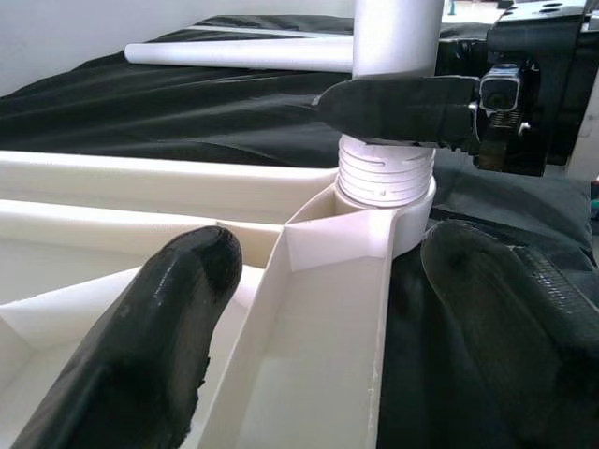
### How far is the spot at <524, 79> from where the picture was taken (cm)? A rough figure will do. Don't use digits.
Twelve centimetres.

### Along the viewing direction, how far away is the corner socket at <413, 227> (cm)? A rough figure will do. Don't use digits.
Twenty centimetres.

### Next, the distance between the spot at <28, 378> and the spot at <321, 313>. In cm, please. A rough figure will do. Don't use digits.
Thirteen centimetres.

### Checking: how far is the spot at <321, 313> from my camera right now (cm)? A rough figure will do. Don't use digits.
Seventeen centimetres.

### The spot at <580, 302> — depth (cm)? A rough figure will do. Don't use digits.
Six centimetres.

